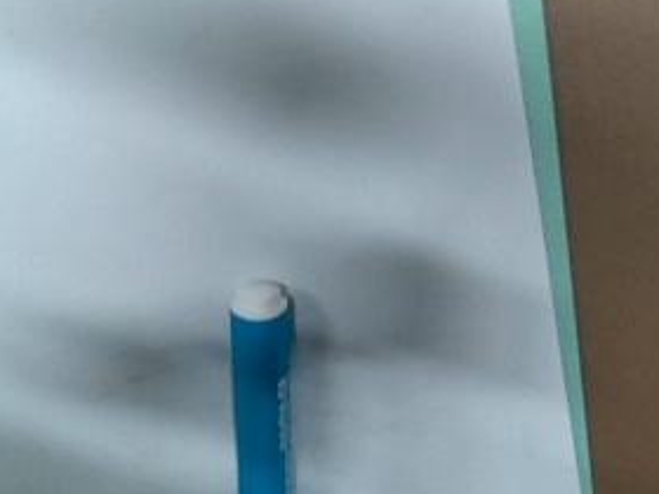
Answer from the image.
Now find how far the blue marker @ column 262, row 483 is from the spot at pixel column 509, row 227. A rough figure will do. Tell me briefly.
Around 10 cm.

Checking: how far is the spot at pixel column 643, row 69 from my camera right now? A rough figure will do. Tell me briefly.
23 cm or so.

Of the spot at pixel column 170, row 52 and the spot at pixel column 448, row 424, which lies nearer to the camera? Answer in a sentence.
The spot at pixel column 170, row 52 is nearer.

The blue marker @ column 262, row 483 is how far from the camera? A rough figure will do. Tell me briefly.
About 25 cm from the camera.

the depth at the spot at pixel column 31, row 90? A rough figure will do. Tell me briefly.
23 cm, roughly.

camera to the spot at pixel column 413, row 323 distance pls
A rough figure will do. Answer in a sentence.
The camera is 25 cm from the spot at pixel column 413, row 323.

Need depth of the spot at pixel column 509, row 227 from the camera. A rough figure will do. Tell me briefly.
Looks like 24 cm.

